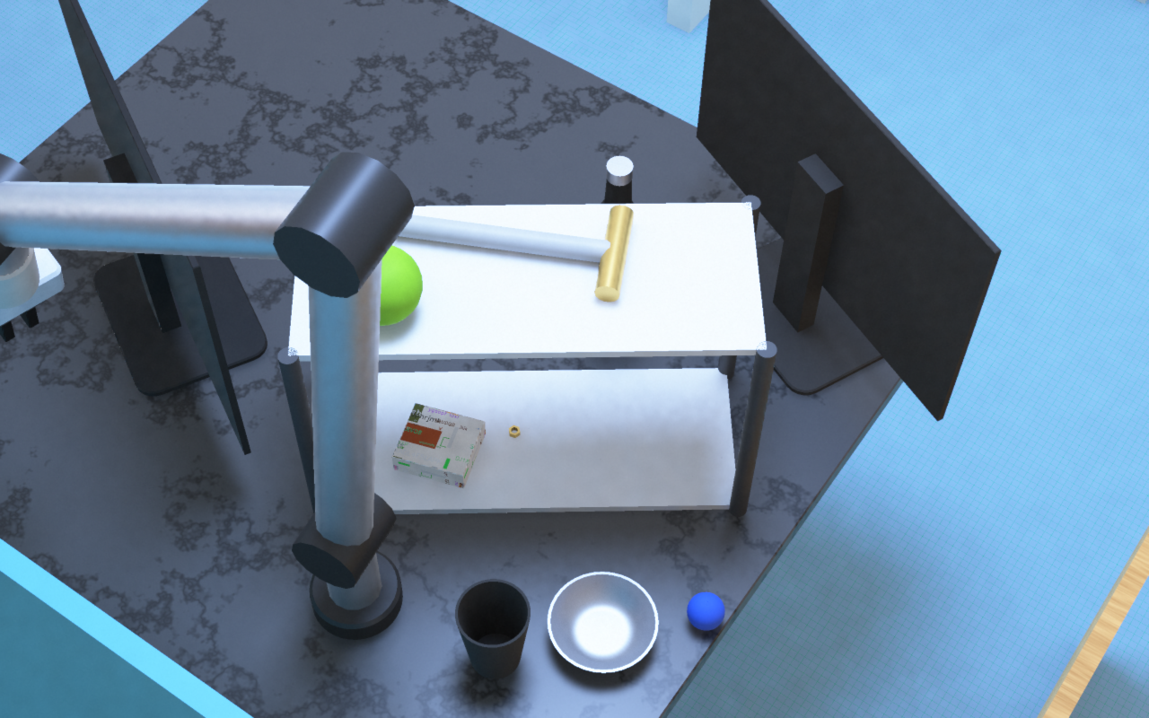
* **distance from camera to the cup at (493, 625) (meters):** 1.91
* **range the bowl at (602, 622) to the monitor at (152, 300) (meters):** 0.68
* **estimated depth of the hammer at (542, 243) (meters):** 1.80
